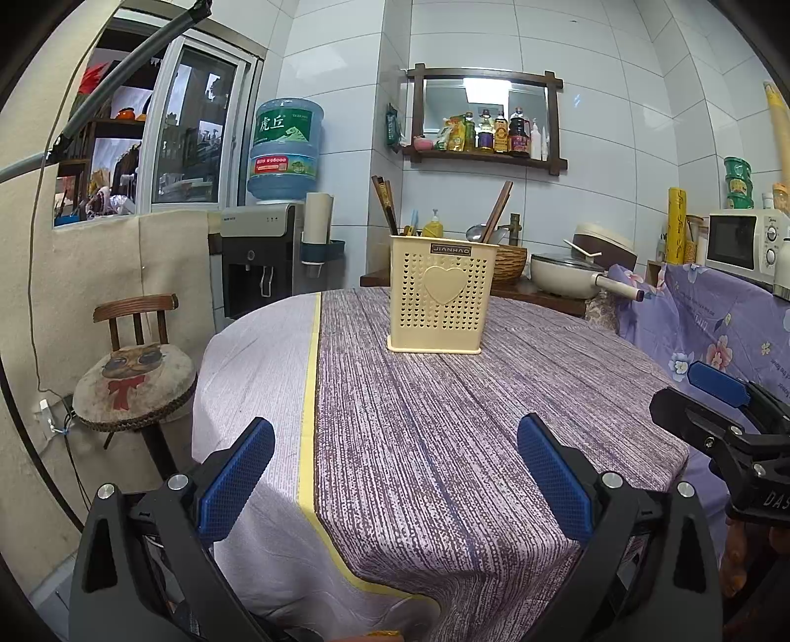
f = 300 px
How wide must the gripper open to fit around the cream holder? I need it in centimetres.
Around 13.2 cm

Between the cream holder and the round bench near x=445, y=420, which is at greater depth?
The cream holder

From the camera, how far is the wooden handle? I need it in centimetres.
Around 40.9 cm

